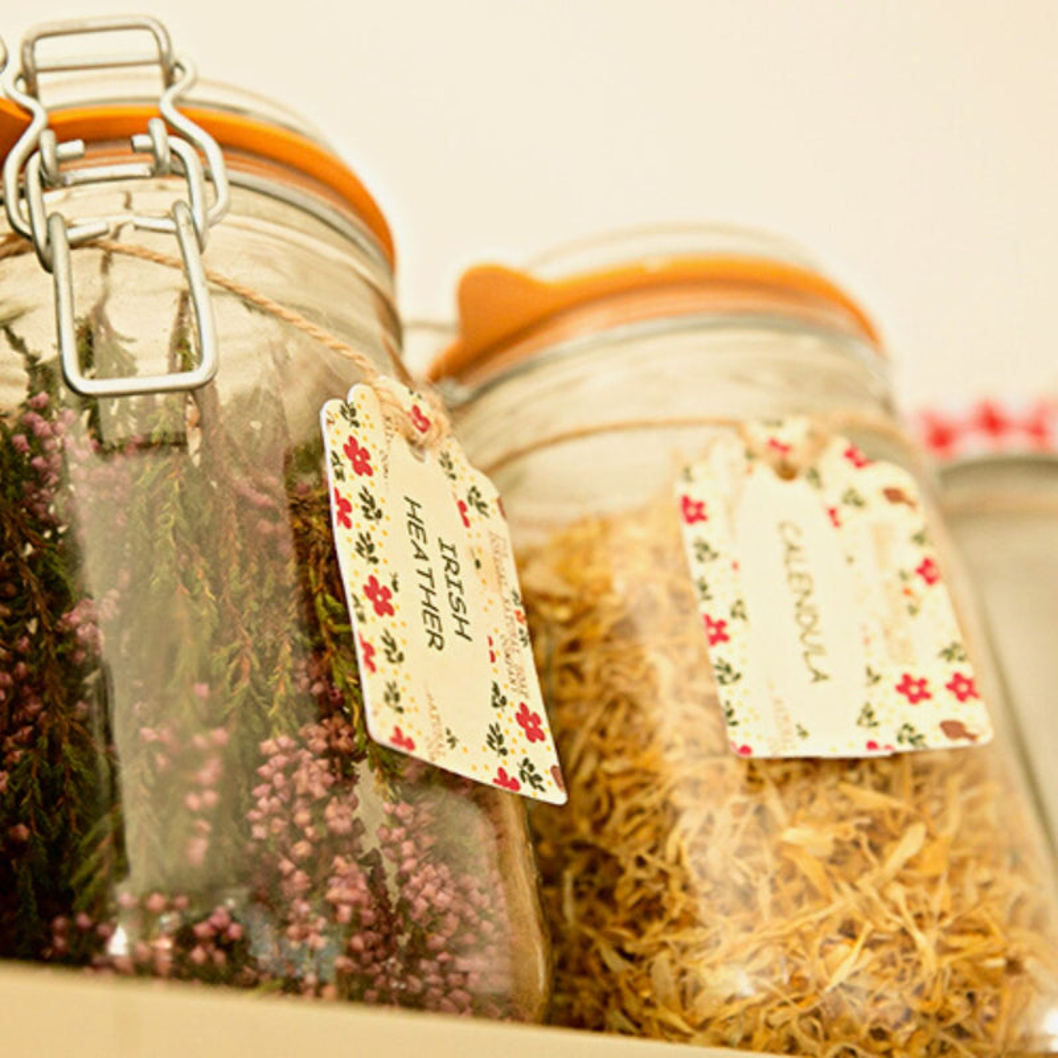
Prompt: Tell me whether the paper gift tag at <437, 602> is closer to the camera than the orange silicone seal at <628, 299>. (yes/no)
Response: Yes

Prompt: Is the point at <229, 716> in excess of 15 cm from the lens? (yes/no)
Response: Yes

Prompt: Depth reading at the point at <400, 587>?
Response: ~35.9 cm

Prompt: How far does the camera sit from the point at <210, 114>?
Response: ~39.8 cm

Prompt: What depth does the camera see the point at <230, 324> at?
Response: ~37.5 cm

Prompt: Distance between the point at <230, 324> and the paper gift tag at <437, 602> please
Response: ~6.2 cm

Prompt: How much distance lies between the orange silicone seal at <628, 299> and the point at <210, 114>, point to point?
Response: ~11.1 cm

